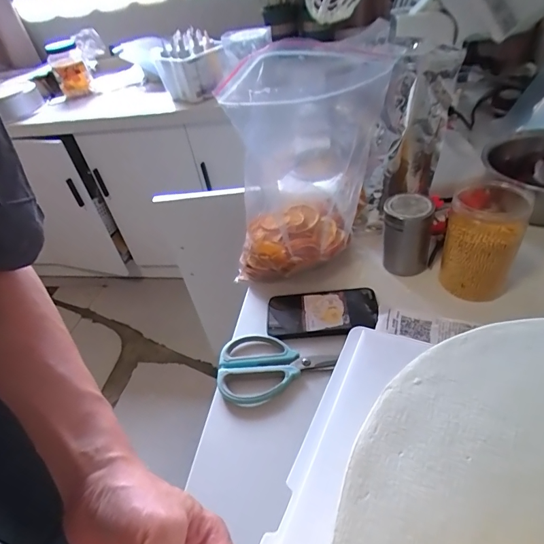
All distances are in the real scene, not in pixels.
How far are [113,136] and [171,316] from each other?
0.835 m

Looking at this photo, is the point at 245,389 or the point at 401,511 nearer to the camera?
the point at 401,511

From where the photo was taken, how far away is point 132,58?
1.522 metres

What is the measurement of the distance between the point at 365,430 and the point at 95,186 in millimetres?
1617

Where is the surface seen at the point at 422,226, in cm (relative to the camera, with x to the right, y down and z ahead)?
(19.6, -5.9, 50.7)

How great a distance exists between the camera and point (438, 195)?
68.4 cm

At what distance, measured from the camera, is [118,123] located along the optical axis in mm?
1326

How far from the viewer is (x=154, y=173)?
4.401 feet

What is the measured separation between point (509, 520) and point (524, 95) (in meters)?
0.975

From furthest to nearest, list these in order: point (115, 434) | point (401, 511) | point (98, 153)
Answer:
point (98, 153) > point (115, 434) > point (401, 511)

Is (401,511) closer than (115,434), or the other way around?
(401,511)

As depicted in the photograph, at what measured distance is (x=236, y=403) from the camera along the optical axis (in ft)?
1.484

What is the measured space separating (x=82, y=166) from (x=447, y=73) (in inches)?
53.66

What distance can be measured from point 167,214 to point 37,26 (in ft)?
4.304

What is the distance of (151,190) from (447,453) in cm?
134.7

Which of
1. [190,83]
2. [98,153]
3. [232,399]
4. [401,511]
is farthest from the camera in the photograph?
[98,153]

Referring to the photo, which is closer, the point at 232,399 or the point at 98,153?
the point at 232,399

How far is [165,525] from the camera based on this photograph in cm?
23.3

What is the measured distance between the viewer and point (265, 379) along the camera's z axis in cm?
46.5

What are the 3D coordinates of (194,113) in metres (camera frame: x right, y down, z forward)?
(-0.249, -0.510, 1.259)

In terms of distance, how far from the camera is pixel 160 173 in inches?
52.82

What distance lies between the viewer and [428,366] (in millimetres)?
194

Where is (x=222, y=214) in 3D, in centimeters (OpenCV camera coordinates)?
(-14.9, -17.3, 117.7)
